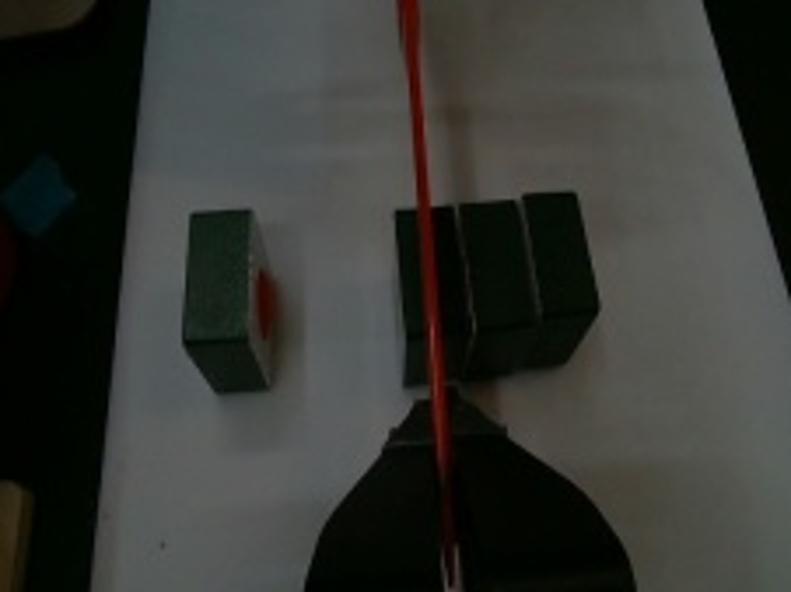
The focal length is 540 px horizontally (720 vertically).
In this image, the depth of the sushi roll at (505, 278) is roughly 164 mm.
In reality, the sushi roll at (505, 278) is 18 mm wide.
